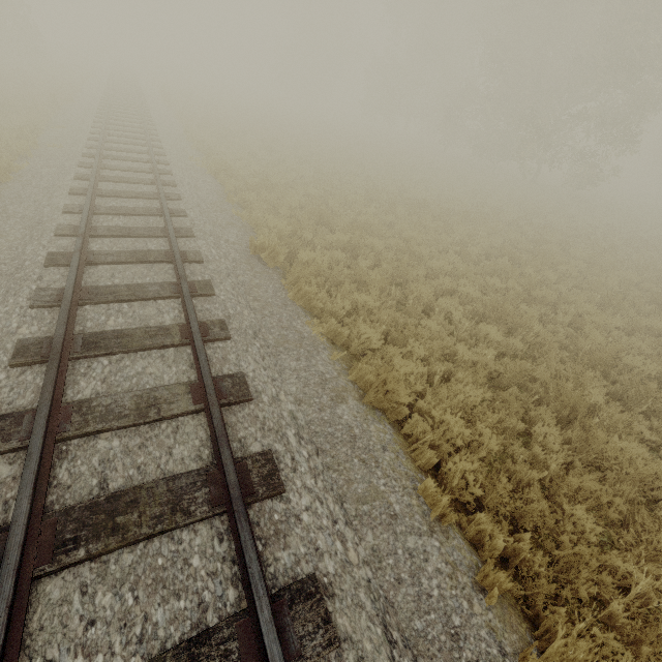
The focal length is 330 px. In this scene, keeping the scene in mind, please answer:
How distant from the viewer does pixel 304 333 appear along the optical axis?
566 cm

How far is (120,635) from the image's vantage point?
2.29 meters

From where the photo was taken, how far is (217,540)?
285 centimetres

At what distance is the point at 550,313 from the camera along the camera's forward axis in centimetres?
896

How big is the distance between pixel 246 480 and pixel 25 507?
169 centimetres

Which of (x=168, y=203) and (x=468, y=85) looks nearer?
(x=168, y=203)

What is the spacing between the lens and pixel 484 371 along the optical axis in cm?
562

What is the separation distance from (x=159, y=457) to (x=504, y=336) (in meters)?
7.18

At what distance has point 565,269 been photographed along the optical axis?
11.3m

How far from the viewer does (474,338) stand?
7.15m

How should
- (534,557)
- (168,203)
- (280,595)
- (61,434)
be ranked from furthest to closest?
(168,203) → (534,557) → (61,434) → (280,595)

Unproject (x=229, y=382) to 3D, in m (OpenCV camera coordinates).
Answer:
(-1.29, 0.65, 4.21)

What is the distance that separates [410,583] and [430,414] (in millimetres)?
2548

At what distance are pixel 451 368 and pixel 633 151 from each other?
26857 mm

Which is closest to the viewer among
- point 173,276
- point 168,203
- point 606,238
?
point 173,276

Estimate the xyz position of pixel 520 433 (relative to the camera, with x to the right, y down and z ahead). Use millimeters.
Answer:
(3147, 1707, 5488)

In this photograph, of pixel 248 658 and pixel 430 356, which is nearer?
pixel 248 658

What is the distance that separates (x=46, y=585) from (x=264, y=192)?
1137cm

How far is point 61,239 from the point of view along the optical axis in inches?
247

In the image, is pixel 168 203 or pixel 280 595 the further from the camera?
pixel 168 203
